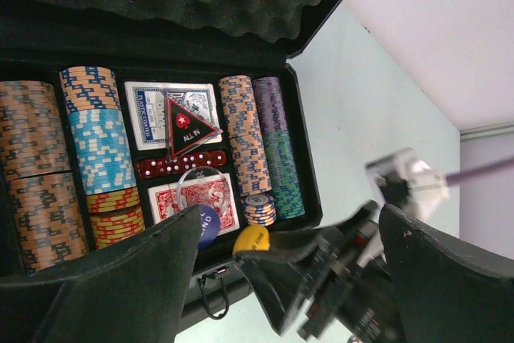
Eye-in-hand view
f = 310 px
<question>From the wrist camera view, is the yellow disc at (x=253, y=239) on the gripper's left side? Write 1 for yes and 0 for no.</question>
<answer>1</answer>
<question>Hey, is the black case at (x=46, y=38) within 40 centimeters of your fingertips right now? Write 1 for yes and 0 for no.</question>
<answer>1</answer>
<question>How far does the TCP still need to travel forward to reach the level of the yellow disc at (x=253, y=239)? (Unit: cm)</question>
<answer>approximately 5.9 centimeters</answer>
